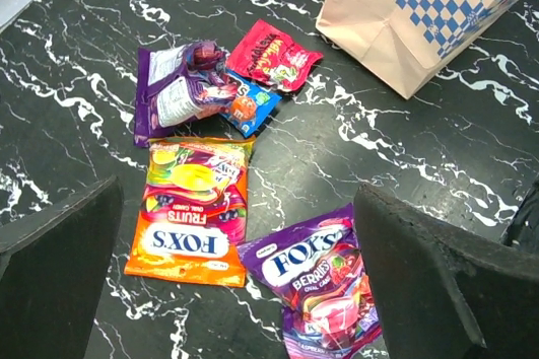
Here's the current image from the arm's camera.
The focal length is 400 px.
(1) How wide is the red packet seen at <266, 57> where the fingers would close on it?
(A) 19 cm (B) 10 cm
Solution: B
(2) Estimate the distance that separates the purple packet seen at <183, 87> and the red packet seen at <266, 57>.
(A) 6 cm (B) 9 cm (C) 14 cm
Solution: C
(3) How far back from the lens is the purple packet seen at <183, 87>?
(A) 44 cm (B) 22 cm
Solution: A
